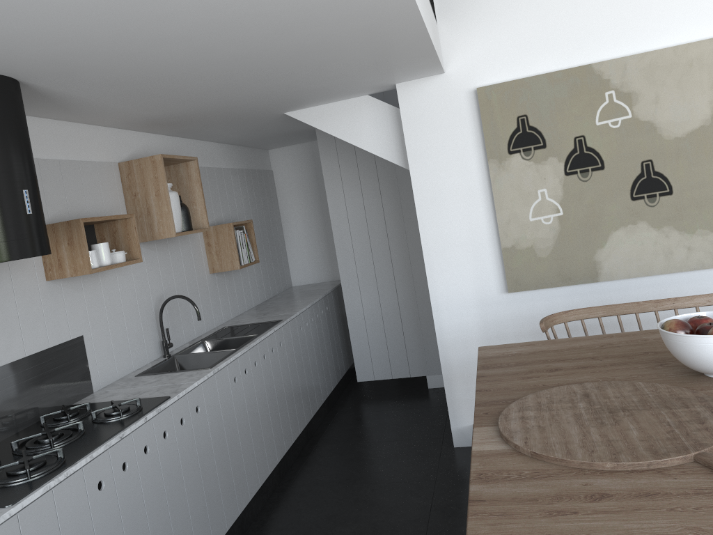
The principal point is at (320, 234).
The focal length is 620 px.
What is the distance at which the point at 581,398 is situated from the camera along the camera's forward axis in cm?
188

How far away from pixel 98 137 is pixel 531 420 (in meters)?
2.76

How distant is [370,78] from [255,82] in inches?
28.5

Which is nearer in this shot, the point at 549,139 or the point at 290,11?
the point at 290,11

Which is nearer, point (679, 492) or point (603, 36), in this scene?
point (679, 492)

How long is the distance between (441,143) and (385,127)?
42cm

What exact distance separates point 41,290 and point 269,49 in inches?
60.1

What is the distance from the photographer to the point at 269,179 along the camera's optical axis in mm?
6063

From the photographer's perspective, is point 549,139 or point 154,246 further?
point 154,246

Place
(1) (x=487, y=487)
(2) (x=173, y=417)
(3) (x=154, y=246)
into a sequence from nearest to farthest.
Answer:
(1) (x=487, y=487) < (2) (x=173, y=417) < (3) (x=154, y=246)

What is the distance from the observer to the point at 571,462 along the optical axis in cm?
149

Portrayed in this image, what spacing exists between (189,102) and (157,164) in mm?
459

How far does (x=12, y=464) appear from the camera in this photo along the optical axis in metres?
2.09

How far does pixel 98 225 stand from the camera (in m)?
3.30

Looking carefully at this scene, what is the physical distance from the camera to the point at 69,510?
2.04 m

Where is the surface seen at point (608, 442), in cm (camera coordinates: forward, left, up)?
(155, -73, -52)

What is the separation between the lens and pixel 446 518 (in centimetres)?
304

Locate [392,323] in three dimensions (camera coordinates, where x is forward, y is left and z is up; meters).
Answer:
(5.13, -0.60, -0.74)

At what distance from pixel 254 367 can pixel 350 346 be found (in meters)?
2.33

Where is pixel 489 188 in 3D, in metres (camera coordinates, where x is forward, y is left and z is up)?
(3.67, -1.01, 0.27)

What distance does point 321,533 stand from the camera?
310 centimetres

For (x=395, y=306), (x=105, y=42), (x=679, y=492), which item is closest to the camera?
(x=679, y=492)

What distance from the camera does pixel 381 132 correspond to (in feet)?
13.1
